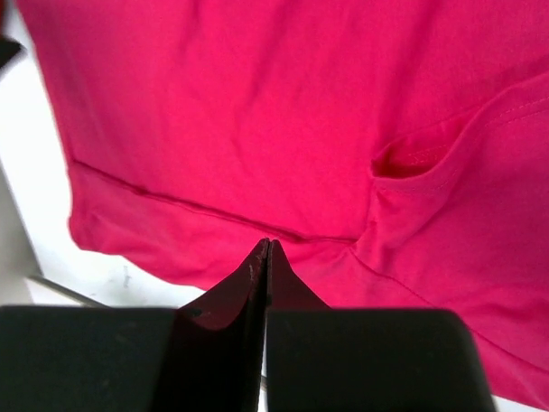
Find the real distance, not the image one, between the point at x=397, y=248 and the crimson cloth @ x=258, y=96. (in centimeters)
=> 14.9 cm
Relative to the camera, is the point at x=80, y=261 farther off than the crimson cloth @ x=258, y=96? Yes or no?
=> yes
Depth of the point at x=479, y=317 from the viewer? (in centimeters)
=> 22.7 cm
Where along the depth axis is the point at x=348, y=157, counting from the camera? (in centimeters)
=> 24.1 cm
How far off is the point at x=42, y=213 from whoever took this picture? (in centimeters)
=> 54.9 cm
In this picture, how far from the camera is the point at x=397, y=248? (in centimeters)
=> 24.4 cm
